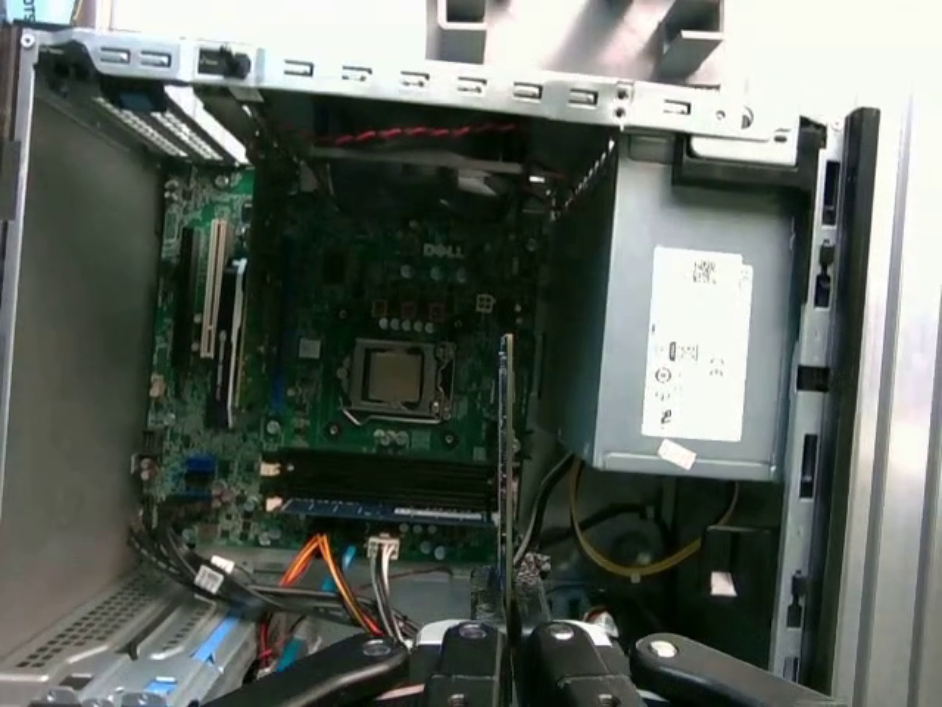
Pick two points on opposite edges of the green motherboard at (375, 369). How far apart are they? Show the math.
Real span ≈ 24.4 cm
Edges: (154, 350), (531, 384)
Apparent span = √((531 - 154)² + (384 - 350)²) = 379 px
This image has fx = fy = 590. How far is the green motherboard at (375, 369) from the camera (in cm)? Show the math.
Distance = focal length · real span / apparent span = 590 · 24.4 / 379 = 38.0 cm
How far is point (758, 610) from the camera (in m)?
0.24
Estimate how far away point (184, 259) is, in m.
0.36
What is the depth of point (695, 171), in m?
0.24
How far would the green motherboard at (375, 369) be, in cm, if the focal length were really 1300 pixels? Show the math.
Distance = focal length · real span / apparent span = 1300 · 24.4 / 379 = 83.7 cm
